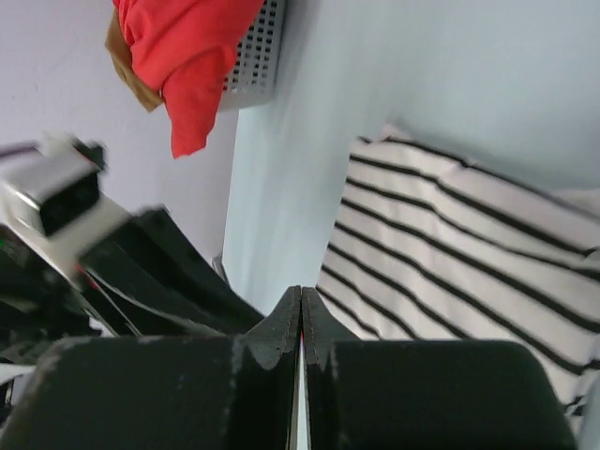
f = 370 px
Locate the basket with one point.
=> 258,48
